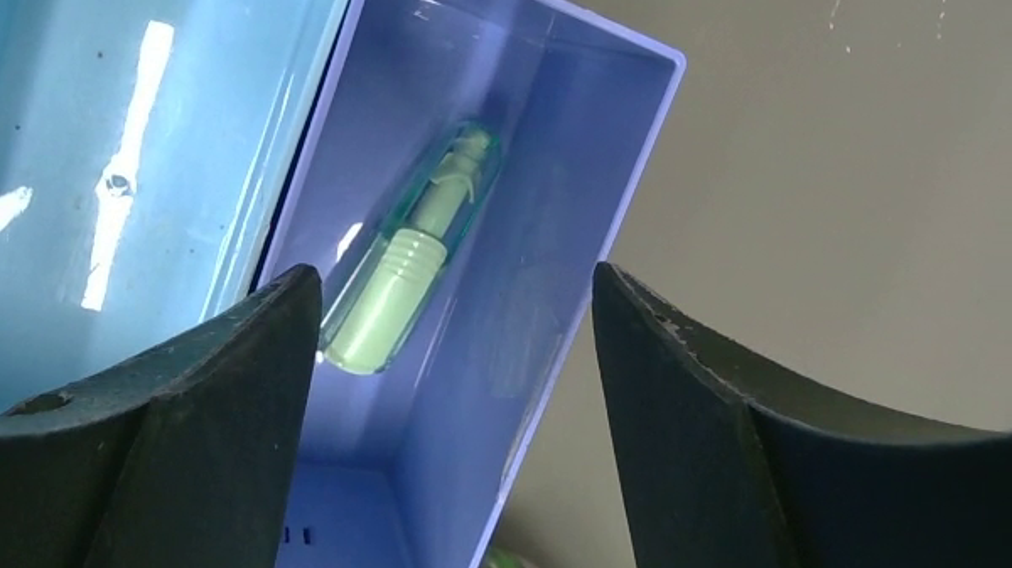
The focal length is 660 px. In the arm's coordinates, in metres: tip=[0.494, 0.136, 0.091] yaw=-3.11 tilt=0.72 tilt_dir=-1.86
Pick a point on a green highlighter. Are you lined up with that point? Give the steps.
Green highlighter: at (376, 309)
Going straight down, the gripper lands at: (411, 221)
Error right in the image ≈ -0.011 m
Error up in the image ≈ -0.027 m
Image right, in the arm's axes = (cos(yaw), sin(yaw)) = (cos(-3.11), sin(-3.11)) = (-1.000, -0.032)
Image up, in the arm's axes = (-sin(yaw), cos(yaw)) = (0.032, -1.000)
Move = error right × image right + error up × image up = -0.011 × (-1.000, -0.032) + (-0.027) × (0.032, -1.000) = (0.010, 0.027) m
Target = tip + move = (0.494, 0.136) + (0.010, 0.027) = (0.504, 0.163) m
Distance to move = √(0.010² + 0.027²) = 0.029 m
Lined up (within 0.02 m)? 0.029 ≥ 0.02, so no
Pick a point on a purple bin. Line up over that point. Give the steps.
Purple bin: at (414, 447)
Going straight down, the gripper lands at: (411, 221)
Error right in the image ≈ 0.001 m
Error up in the image ≈ -0.077 m
Image right, in the arm's axes = (cos(yaw), sin(yaw)) = (cos(-3.11), sin(-3.11)) = (-1.000, -0.032)
Image up, in the arm's axes = (-sin(yaw), cos(yaw)) = (0.032, -1.000)
Move = error right × image right + error up × image up = 0.001 × (-1.000, -0.032) + (-0.077) × (0.032, -1.000) = (-0.003, 0.077) m
Target = tip + move = (0.494, 0.136) + (-0.003, 0.077) = (0.491, 0.213) m
Distance to move = √((-0.003)² + 0.077²) = 0.077 m
Lined up already (within 0.02 m)? 0.077 ≥ 0.02, so no
